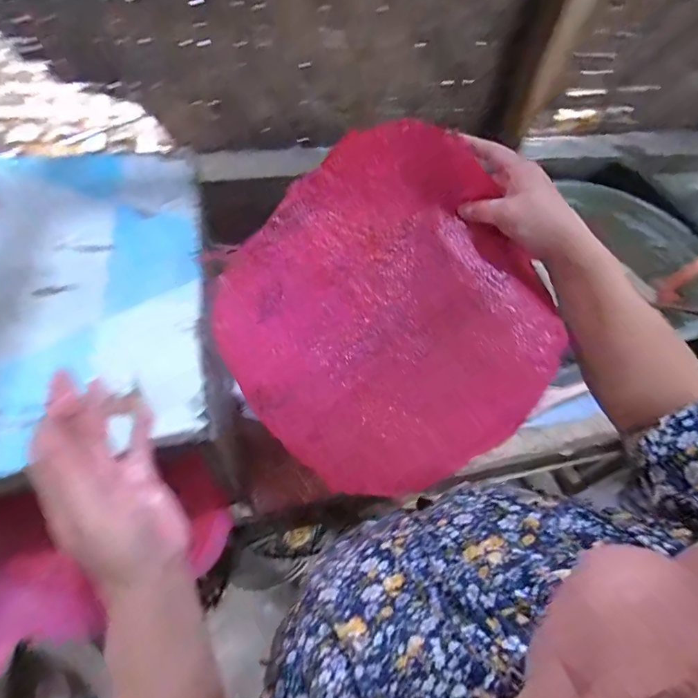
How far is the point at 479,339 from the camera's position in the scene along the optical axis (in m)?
0.390

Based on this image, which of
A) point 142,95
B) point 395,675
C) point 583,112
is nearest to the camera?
point 395,675

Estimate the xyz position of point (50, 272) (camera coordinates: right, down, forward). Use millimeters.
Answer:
(-373, -96, 520)

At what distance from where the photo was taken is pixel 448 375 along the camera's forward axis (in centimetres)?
40.3

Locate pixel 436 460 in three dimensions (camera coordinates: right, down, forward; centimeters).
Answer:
(8.7, 11.0, 40.7)

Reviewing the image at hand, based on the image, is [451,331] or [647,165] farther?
[647,165]

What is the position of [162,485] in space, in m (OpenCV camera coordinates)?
(-0.135, 0.099, 0.302)

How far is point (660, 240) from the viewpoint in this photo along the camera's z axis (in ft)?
2.686

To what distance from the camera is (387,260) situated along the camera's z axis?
0.415 m

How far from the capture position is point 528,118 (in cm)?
109.0

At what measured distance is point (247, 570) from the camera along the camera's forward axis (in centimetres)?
123.1

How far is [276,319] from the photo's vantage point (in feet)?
1.400

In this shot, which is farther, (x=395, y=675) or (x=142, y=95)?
(x=142, y=95)

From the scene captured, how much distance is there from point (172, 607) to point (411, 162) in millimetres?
408

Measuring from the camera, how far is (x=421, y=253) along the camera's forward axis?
408 millimetres

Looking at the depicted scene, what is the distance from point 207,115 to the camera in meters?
0.880

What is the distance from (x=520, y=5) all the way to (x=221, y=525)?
3.883ft

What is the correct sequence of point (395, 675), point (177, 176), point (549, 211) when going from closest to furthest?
point (395, 675)
point (549, 211)
point (177, 176)

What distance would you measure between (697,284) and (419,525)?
75.6 centimetres

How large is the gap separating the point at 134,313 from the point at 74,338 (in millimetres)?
71

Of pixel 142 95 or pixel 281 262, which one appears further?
pixel 142 95

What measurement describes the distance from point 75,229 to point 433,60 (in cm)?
80.6

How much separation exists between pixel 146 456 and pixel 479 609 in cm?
25.0
